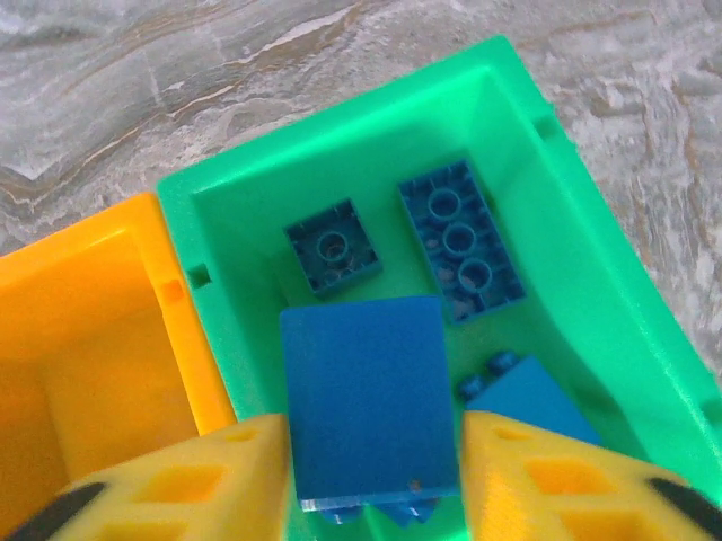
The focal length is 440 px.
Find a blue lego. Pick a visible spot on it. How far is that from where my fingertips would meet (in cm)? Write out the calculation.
Where the fingertips would meet: at (372, 437), depth ≈ 9.3 cm
Blue lego: at (472, 269), depth ≈ 18.0 cm
Forward = object depth − fingertip depth = 18.0 − 9.3 = 8.7 cm
Right of the fingertips ≈ 4.2 cm
Down from the fingertips ≈ -3.6 cm
Straight-line distance = √(forward² + right² + down²) = √(8.7² + 4.2² + (-3.6)²) = 10.3 cm
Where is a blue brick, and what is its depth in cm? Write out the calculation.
Position in the image: (367, 377)
Edge pixels: (359, 302), (379, 503)
Size in pixels = √((379 − 359)² + (503 − 302)²) = 202 px
Actual size ≈ 4.0 cm
Depth = focal length × actual size / size in pixels = 440 × 4.0 / 202 = 8.7 cm
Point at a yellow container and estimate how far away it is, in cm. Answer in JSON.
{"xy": [111, 380], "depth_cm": 20.2}
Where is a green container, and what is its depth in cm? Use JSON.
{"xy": [595, 320], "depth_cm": 14.0}
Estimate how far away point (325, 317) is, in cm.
8.9
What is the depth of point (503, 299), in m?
0.177
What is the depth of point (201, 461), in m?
0.070
